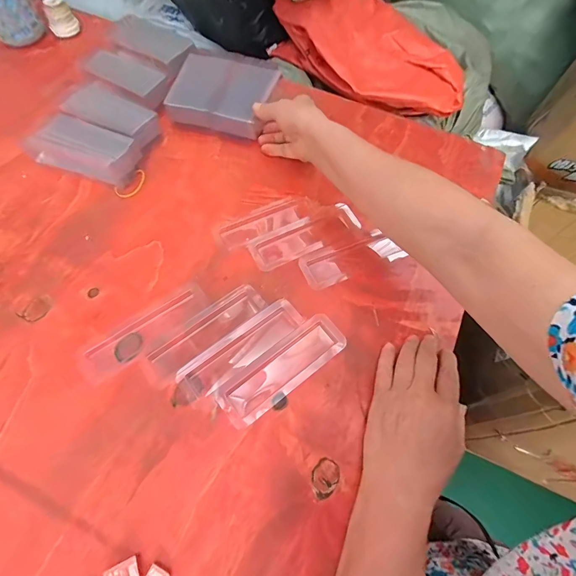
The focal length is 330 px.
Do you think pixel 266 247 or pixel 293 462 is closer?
pixel 293 462

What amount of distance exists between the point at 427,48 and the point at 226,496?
83.8cm

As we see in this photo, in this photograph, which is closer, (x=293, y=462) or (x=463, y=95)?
(x=293, y=462)

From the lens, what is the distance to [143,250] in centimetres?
39.9

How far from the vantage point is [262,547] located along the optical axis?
0.28 meters

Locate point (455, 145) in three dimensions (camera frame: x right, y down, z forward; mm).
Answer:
(242, -206, 480)

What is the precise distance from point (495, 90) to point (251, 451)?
1.17 metres

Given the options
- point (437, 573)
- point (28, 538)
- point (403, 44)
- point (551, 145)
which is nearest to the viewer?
point (28, 538)

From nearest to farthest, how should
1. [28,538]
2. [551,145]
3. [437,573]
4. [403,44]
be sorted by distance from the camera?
1. [28,538]
2. [437,573]
3. [403,44]
4. [551,145]

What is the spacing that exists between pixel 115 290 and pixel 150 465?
188mm

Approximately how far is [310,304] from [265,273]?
63 mm

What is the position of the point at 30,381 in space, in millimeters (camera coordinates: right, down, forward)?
(-256, 93, 331)

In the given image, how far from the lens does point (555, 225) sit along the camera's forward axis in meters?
0.67

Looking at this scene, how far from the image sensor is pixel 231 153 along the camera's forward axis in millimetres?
466

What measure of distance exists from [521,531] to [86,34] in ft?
3.81

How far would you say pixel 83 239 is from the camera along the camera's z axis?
39.9 cm

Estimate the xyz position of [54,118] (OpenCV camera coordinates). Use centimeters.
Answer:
(-30.0, -21.8, 42.7)

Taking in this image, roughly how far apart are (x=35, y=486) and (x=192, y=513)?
139 mm

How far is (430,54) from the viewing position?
663mm

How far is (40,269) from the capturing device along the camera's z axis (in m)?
0.38

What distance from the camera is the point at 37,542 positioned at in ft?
0.87

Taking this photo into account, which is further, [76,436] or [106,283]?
[106,283]

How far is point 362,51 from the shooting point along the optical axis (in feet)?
2.11
